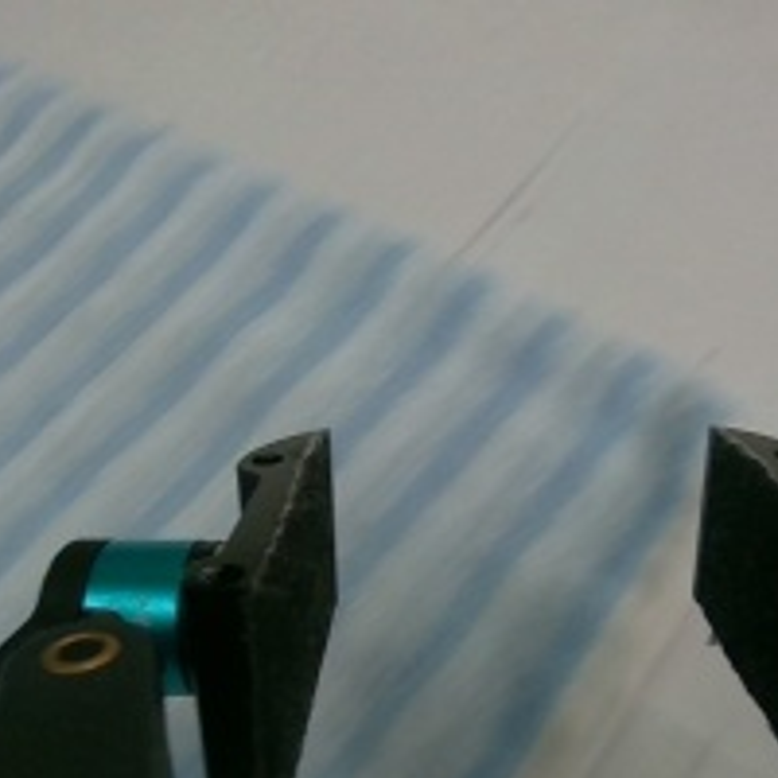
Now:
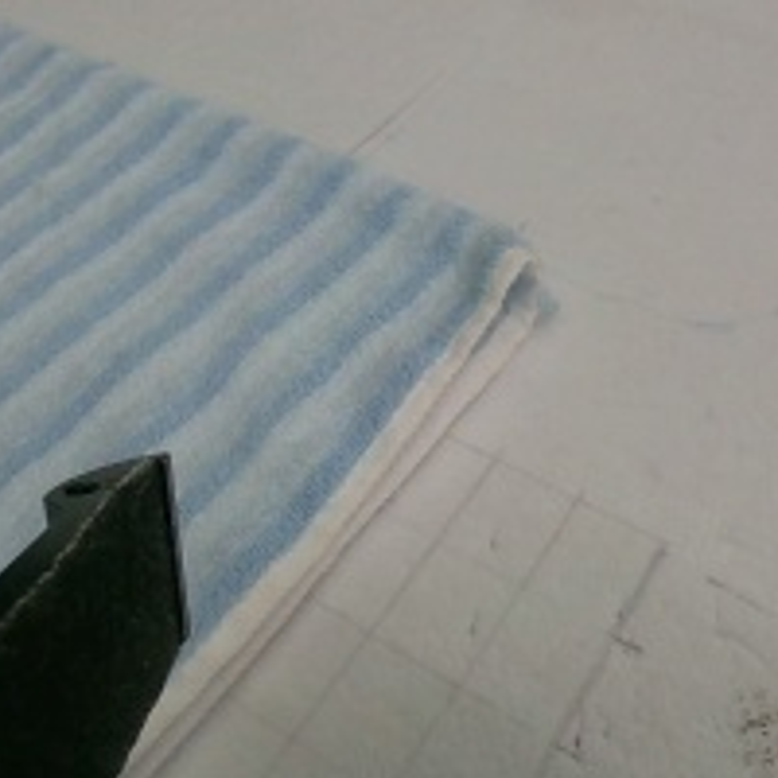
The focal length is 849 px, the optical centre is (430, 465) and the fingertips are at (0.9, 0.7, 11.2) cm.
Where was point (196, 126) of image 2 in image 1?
[277, 222]
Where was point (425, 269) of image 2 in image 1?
[595, 440]
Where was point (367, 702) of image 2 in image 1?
out of view
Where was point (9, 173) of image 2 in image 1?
[46, 295]
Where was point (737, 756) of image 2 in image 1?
out of view
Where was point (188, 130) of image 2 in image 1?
[267, 228]
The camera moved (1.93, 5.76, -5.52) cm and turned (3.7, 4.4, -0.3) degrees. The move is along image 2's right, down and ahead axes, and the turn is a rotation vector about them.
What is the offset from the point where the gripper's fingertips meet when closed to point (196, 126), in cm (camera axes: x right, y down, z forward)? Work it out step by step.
Same point in image 1: (277, 222)
Lens distortion: small
Without the rotation = (277, 222) rotated by (-3.7, -4.4, 0.3) degrees = (213, 276)
Shift in y = 276 - 126 = 150 px
Pixels from centre = 276 - 465 = -189 px
Depth = (focal length * move down - pixels from centre * move ahead) / shift = (849 * 5.76 - (-189) * (-5.52)) / 150 = (4890.24 - 1043.28) / 150 = 3846.96 / 150 = 25.6 cm
Right of the camera = (x - centre x) * depth / focal length = (196 - 430) * 25.6 / 849 = -7.1 cm
Down from the camera = (y - centre y) * depth / focal length = (126 - 465) * 25.6 / 849 = -10.2 cm
Offset = (right, down, depth) - fingertips = (-7.1, -10.2, 25.6) - (0.9, 0.7, 11.2) = (-8.0, -10.9, 14.4) cm
Between the fingers? no
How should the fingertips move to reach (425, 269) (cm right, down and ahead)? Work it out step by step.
Same point in image 1: (595, 440)
Lens distortion: small
Without the rotation = (595, 440) rotated by (-3.7, -4.4, 0.3) degrees = (528, 496)
Shift in y = 496 - 269 = 227 px
Pixels from centre = 496 - 465 = 31 px
Depth = (focal length * move down - pixels from centre * move ahead) / shift = (849 * 5.76 - 31 * (-5.52)) / 227 = (4890.24 - (-171.12)) / 227 = 5061.36 / 227 = 22.3 cm
Right of the camera = (x - centre x) * depth / focal length = (425 - 430) * 22.3 / 849 = -0.1 cm
Down from the camera = (y - centre y) * depth / focal length = (269 - 465) * 22.3 / 849 = -5.1 cm
Offset = (right, down, depth) - fingertips = (-0.1, -5.1, 22.3) - (0.9, 0.7, 11.2) = (-1.0, -5.8, 11.1) cm
Between the fingers? no
